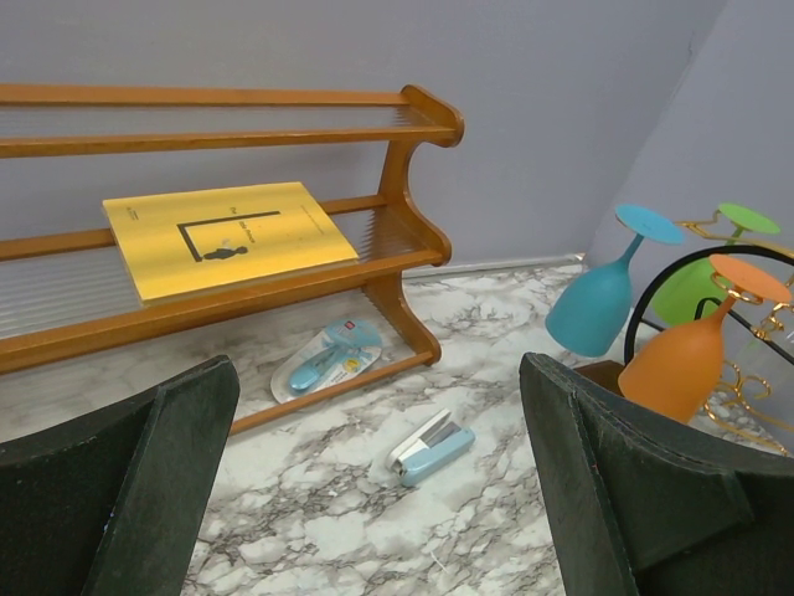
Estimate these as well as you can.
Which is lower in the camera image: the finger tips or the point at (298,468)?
the point at (298,468)
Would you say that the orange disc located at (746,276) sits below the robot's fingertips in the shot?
no
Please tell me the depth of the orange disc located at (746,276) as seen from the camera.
~449 mm
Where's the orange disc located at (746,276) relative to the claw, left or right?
right
